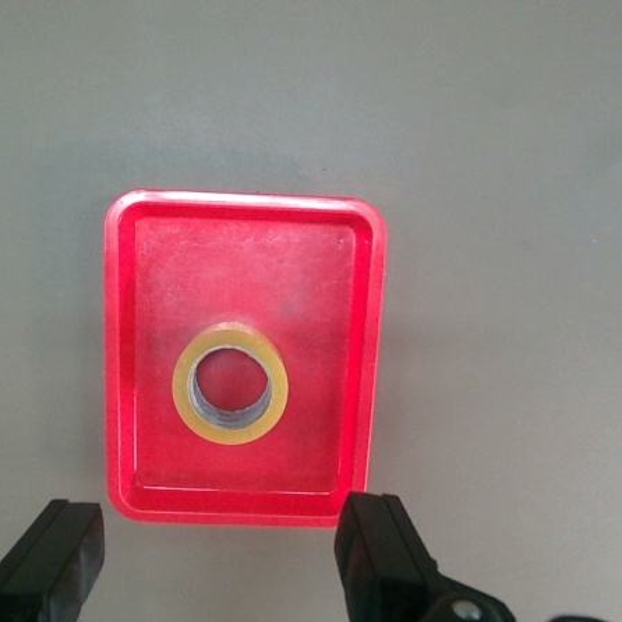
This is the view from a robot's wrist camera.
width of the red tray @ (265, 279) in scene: 26.3 centimeters
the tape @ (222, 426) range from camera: 52.3 centimeters
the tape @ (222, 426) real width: 10.8 centimeters
